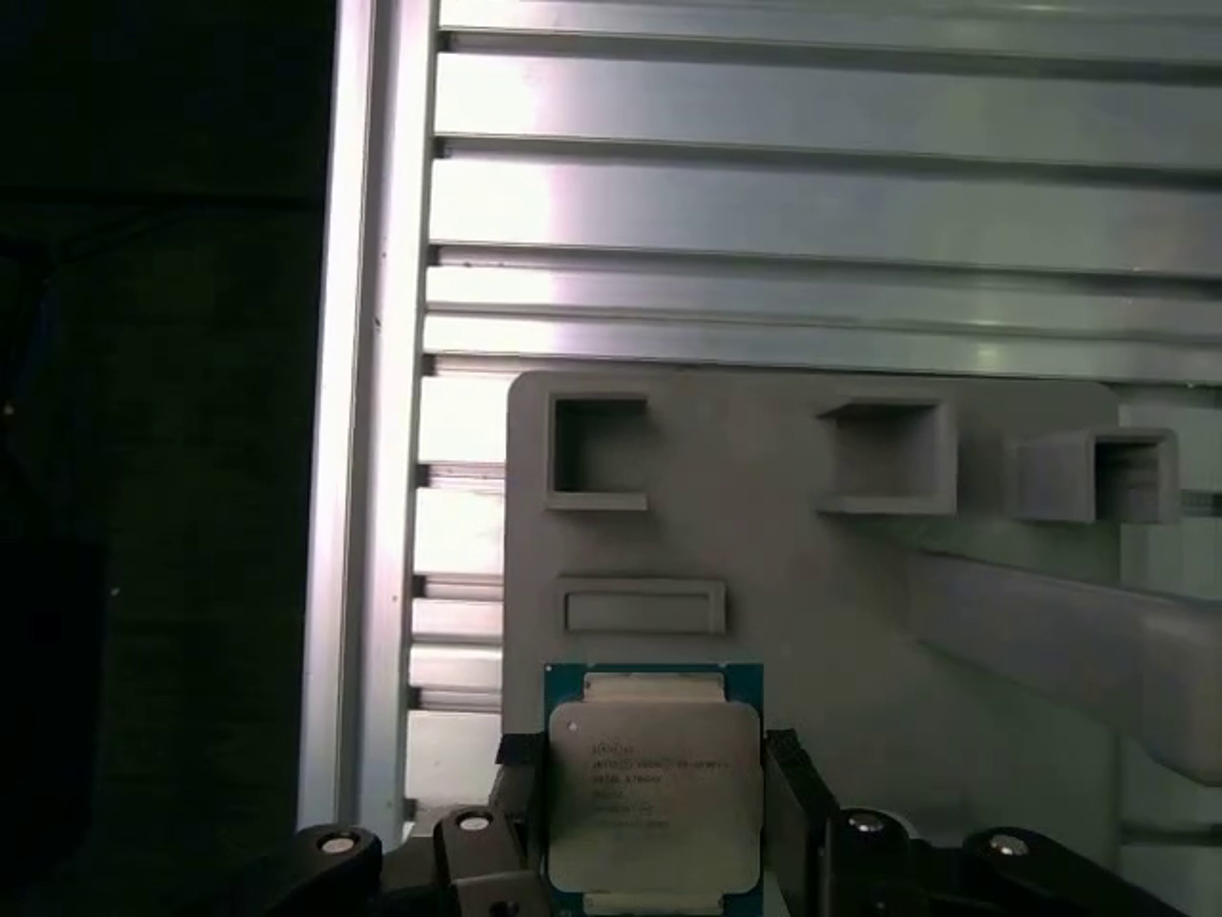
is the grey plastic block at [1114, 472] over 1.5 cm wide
yes

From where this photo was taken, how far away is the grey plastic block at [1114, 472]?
~248 mm

